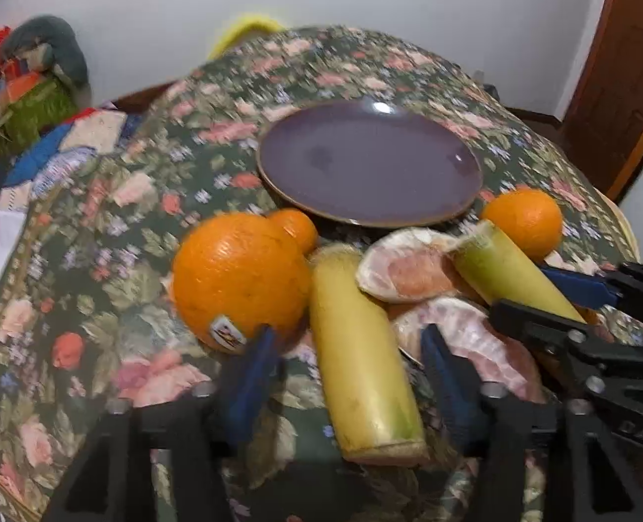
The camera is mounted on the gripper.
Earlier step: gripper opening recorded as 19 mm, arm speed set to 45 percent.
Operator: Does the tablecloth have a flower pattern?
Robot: Yes, the cloth is covered in printed flowers.
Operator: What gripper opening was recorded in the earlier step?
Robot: 19 mm
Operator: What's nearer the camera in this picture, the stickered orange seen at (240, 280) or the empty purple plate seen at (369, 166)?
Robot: the stickered orange
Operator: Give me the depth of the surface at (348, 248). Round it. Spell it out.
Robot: sixteen centimetres
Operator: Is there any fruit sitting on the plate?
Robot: No, it's empty.
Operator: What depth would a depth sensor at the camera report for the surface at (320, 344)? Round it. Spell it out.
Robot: thirteen centimetres
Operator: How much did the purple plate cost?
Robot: The photo can't tell me what the plate cost.
